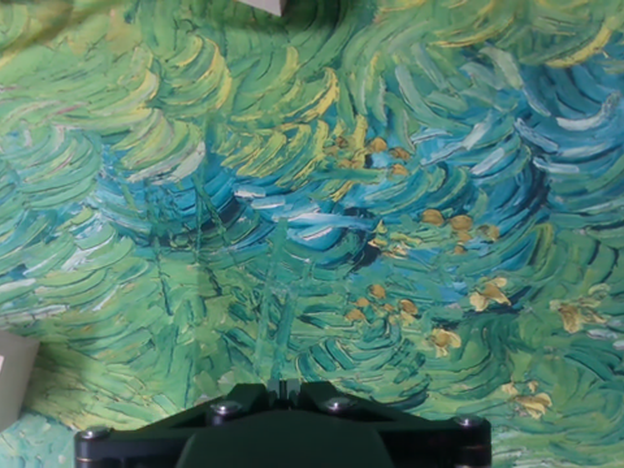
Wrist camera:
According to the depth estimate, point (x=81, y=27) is 415 mm from the camera.
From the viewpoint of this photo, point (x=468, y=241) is 424 mm away.
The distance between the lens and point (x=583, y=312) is 427 mm.
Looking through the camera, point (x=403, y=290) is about 422 mm away.
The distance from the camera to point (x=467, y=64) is 428 mm.
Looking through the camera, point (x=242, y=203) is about 419 mm away.
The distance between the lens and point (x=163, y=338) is 414 mm.
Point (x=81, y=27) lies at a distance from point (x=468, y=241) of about 316 mm.
